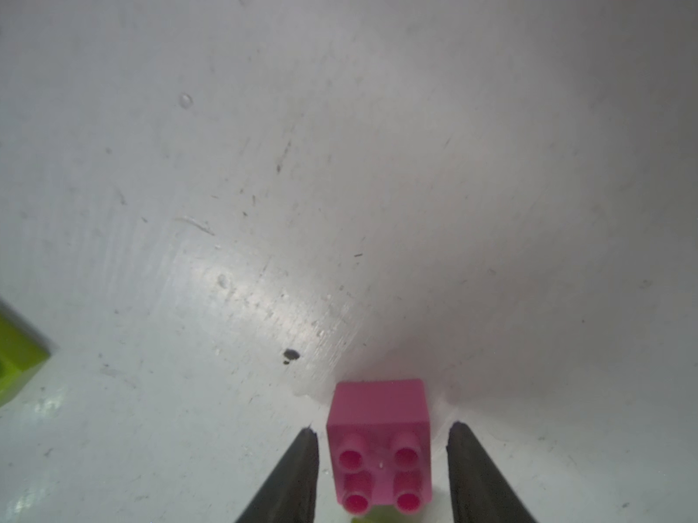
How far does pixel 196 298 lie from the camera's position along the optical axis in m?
0.094

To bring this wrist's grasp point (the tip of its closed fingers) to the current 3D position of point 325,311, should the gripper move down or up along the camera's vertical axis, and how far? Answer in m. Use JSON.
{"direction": "up", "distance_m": 0.037}

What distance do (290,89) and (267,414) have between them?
9.9 centimetres

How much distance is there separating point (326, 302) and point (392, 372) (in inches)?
1.25

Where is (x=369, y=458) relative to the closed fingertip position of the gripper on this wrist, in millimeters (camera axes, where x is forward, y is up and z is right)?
(-8, -2, 1)

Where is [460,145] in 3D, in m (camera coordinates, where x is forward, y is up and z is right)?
(0.081, 0.029, 0.031)

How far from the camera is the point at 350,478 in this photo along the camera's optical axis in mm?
88

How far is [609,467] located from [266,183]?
151mm

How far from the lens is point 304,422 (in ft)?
0.348

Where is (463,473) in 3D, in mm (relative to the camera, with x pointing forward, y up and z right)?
(71, -49, 28)

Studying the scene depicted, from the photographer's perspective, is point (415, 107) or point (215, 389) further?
point (215, 389)

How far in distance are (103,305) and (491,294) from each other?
4.93 inches

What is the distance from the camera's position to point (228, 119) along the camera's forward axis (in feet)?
0.265

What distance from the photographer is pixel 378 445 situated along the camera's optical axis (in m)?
0.085

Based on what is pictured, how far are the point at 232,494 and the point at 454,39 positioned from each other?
0.163 m

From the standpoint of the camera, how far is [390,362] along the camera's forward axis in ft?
0.321

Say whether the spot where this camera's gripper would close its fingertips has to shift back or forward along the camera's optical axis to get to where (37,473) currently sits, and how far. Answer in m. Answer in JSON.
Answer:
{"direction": "forward", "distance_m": 0.024}

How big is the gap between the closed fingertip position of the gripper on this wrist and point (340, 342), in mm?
29

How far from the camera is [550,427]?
4.01 inches

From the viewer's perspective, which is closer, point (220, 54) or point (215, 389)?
point (220, 54)

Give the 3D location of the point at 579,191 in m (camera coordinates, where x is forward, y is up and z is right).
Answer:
(0.083, 0.019, 0.065)

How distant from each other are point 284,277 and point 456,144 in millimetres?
61

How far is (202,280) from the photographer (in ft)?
0.302

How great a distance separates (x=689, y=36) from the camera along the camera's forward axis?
2.88 inches

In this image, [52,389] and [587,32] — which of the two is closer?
[587,32]
